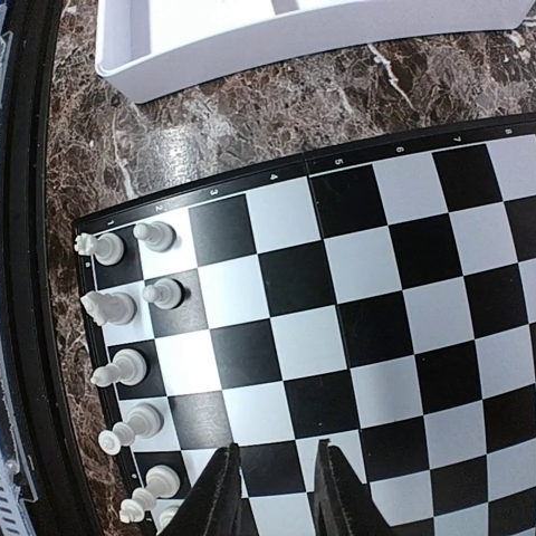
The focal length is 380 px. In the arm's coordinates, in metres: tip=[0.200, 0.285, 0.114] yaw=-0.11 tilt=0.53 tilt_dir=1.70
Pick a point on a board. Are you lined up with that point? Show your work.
Board: pixel (388, 302)
Where the gripper would land: (302, 387)
Gap right in the image ≈ 0.041 m
Gap up in the image ≈ 0.042 m
Image right, in the arm's axes = (cos(yaw), sin(yaw)) = (cos(-0.11), sin(-0.11)) = (0.994, -0.110)
Image up, in the arm's axes = (-sin(yaw), cos(yaw)) = (0.110, 0.994)
Move = gap right · image right + gap up · image up = 0.041 · (0.994, -0.110) + 0.042 · (0.110, 0.994) = (0.045, 0.037) m
New position = tip + move = (0.200, 0.285) + (0.045, 0.037) = (0.245, 0.322) m
Distance to move = √(0.045² + 0.037²) = 0.058 m
Lined up (within 0.02 m)? 0.058 ≥ 0.02, so no
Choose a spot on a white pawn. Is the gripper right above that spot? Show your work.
White pawn: pixel (144, 423)
Where the gripper would land: (302, 387)
Gap right in the image ≈ -0.081 m
Gap up in the image ≈ -0.022 m
Image right, in the arm's axes = (cos(yaw), sin(yaw)) = (cos(-0.11), sin(-0.11)) = (0.994, -0.110)
Image up, in the arm's axes = (-sin(yaw), cos(yaw)) = (0.110, 0.994)
Move = gap right · image right + gap up · image up = -0.081 · (0.994, -0.110) + (-0.022) · (0.110, 0.994) = (-0.083, -0.013) m
New position = tip + move = (0.200, 0.285) + (-0.083, -0.013) = (0.117, 0.272) m
Distance to move = √((-0.083)² + (-0.013)²) = 0.084 m
Lined up (within 0.02 m)? 0.084 ≥ 0.02, so no
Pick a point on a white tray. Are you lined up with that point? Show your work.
White tray: pixel (161, 60)
Where the gripper would land: (302, 387)
Gap right in the image ≈ -0.072 m
Gap up in the image ≈ 0.170 m
Image right, in the arm's axes = (cos(yaw), sin(yaw)) = (cos(-0.11), sin(-0.11)) = (0.994, -0.110)
Image up, in the arm's axes = (-sin(yaw), cos(yaw)) = (0.110, 0.994)
Move = gap right · image right + gap up · image up = -0.072 · (0.994, -0.110) + 0.170 · (0.110, 0.994) = (-0.053, 0.177) m
New position = tip + move = (0.200, 0.285) + (-0.053, 0.177) = (0.147, 0.462) m
Distance to move = √((-0.053)² + 0.177²) = 0.185 m
Lined up (within 0.02 m)? 0.185 ≥ 0.02, so no
